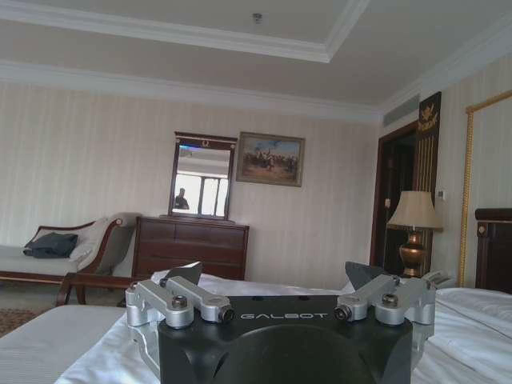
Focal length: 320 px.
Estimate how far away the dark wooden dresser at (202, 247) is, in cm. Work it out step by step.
Actual span: about 113.6 cm
Opposite edges: (135, 247), (246, 248)
Apparent span = sqrt((246 - 135)^2 + (248 - 247)^2) = 111 px
Depth = focal length * actual span / apparent span = 320 * 113.6 / 111 = 327.5 cm
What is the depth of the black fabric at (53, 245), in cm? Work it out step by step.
Actual span: about 48.8 cm
Opposite edges: (26, 245), (75, 245)
Apparent span = 75 - 26 = 49 px
Depth = focal length * actual span / apparent span = 320 * 48.8 / 49 = 318.7 cm
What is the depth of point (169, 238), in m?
3.235
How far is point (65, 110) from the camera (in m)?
3.671
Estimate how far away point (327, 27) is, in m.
2.628
